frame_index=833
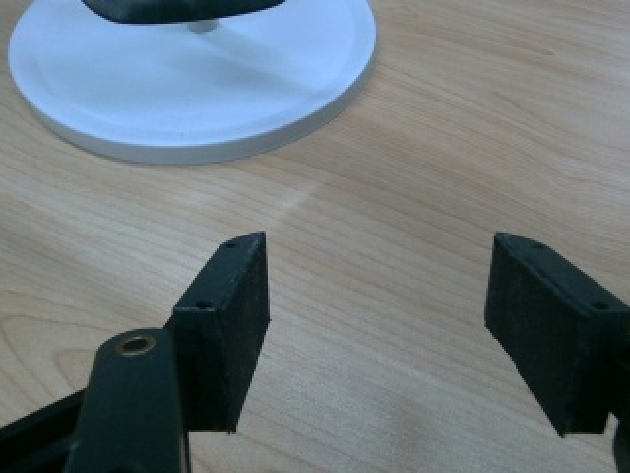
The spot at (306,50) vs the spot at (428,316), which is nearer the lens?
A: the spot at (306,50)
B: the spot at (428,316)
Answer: B: the spot at (428,316)
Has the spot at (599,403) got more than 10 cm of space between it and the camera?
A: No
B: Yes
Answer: A: No
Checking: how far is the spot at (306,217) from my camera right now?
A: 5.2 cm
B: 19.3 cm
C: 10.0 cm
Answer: B: 19.3 cm
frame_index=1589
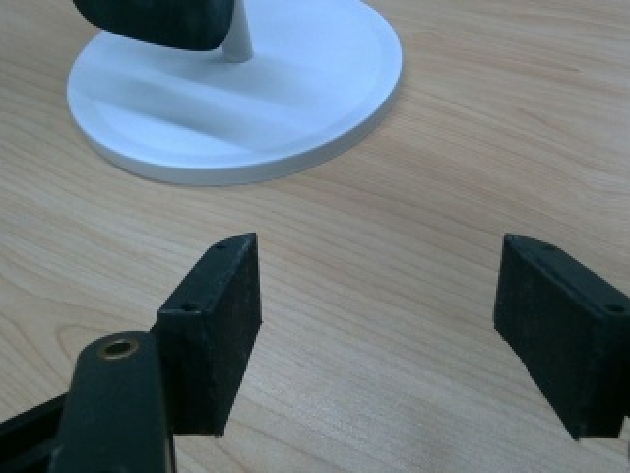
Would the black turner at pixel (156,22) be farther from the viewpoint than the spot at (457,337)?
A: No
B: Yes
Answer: B: Yes
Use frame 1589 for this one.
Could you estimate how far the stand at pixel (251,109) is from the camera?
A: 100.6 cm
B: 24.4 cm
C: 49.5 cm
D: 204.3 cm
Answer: B: 24.4 cm
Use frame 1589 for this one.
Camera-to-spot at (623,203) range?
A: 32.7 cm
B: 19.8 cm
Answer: B: 19.8 cm
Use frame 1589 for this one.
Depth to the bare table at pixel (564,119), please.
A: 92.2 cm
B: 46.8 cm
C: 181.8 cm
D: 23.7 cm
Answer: D: 23.7 cm
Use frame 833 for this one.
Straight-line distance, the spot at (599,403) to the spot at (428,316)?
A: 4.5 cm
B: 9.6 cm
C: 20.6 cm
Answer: B: 9.6 cm
